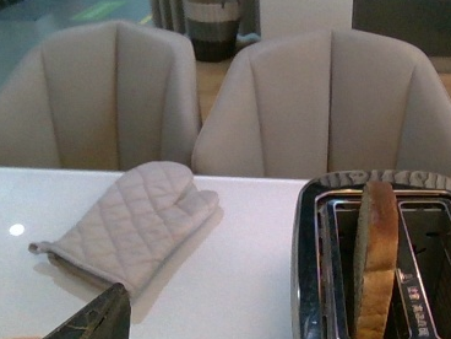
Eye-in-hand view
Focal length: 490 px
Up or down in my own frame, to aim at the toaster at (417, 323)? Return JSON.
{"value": "down"}
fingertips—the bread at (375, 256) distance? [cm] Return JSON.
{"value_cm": 20.2}
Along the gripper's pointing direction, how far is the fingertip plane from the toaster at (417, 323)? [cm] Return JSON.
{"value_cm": 14.1}
